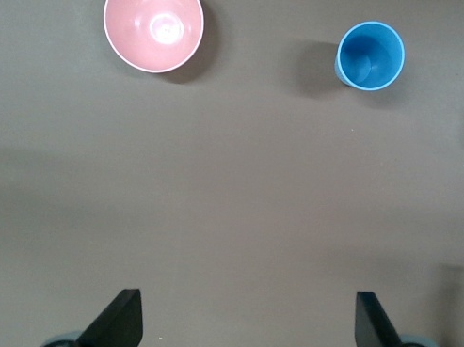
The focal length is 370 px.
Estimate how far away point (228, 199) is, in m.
0.579
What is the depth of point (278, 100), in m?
0.557
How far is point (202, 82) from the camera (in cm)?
55.2
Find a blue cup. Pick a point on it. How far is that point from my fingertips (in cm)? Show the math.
Where the fingertips would meet: at (252, 299), depth ≈ 16.4 cm
Blue cup: at (372, 55), depth ≈ 52.4 cm
Ahead = object depth - fingertip depth = 52.4 - 16.4 = 36.0 cm
Right of the fingertips ≈ 14.9 cm
Down from the fingertips ≈ -22.2 cm
Straight-line distance = √(ahead² + right² + down²) = √(36.0² + 14.9² + (-22.2)²) = 44.8 cm
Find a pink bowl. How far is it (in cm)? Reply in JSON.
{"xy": [153, 19], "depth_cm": 52.8}
